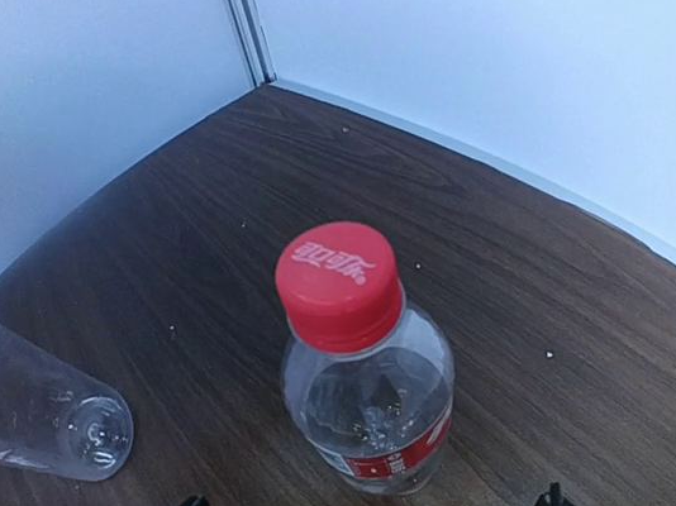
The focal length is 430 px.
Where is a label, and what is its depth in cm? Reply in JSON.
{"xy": [381, 467], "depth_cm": 14.4}
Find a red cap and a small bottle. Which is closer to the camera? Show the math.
Red cap: pixel (339, 290), depth ≈ 9.7 cm
Small bottle: pixel (367, 367), depth ≈ 11.8 cm
Compare the depths: 9.7 < 11.8
Closer: red cap
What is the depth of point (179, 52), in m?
0.48
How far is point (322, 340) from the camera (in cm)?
10.4
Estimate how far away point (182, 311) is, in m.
0.31
